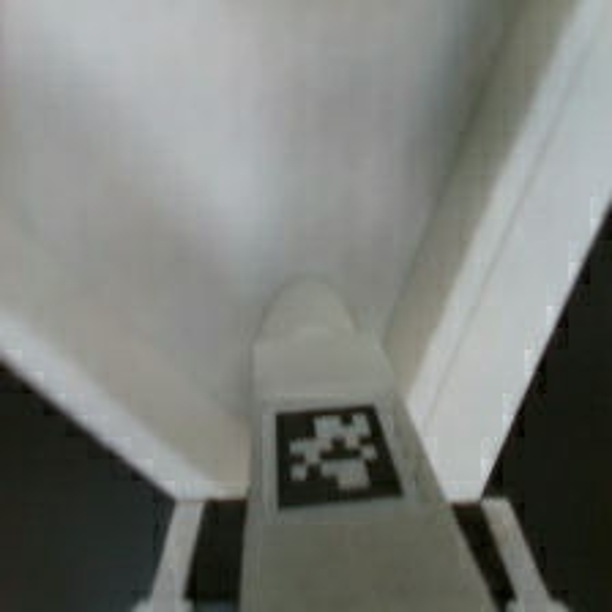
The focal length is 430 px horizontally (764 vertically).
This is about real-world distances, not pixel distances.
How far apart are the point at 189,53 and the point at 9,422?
0.276ft

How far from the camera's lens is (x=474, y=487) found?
0.120 m

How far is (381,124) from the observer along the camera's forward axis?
12.5 centimetres

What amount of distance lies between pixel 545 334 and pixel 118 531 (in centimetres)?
13.2

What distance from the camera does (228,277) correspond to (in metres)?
0.128

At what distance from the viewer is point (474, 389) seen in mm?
115

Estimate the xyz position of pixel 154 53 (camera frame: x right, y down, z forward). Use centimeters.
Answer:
(-4.2, -3.7, 11.6)

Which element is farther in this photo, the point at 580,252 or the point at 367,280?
the point at 367,280

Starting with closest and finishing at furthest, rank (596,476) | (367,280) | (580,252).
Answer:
1. (580,252)
2. (367,280)
3. (596,476)

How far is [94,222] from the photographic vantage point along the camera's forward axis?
0.122 meters

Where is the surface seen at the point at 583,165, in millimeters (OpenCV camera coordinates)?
(68, -19, 107)

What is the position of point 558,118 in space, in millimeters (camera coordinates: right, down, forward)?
(60, -25, 105)

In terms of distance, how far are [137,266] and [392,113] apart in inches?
3.05

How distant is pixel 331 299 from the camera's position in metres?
0.127

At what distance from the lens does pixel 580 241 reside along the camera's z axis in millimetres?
111

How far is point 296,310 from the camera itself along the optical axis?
0.391 ft

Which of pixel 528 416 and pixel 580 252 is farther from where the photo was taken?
pixel 528 416

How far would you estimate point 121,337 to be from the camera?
0.391 ft

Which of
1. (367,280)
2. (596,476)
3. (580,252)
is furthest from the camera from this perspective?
(596,476)

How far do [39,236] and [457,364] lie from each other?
0.116 m

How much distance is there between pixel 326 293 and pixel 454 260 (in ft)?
0.118

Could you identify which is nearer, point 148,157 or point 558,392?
point 148,157

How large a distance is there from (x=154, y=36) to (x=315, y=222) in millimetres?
52
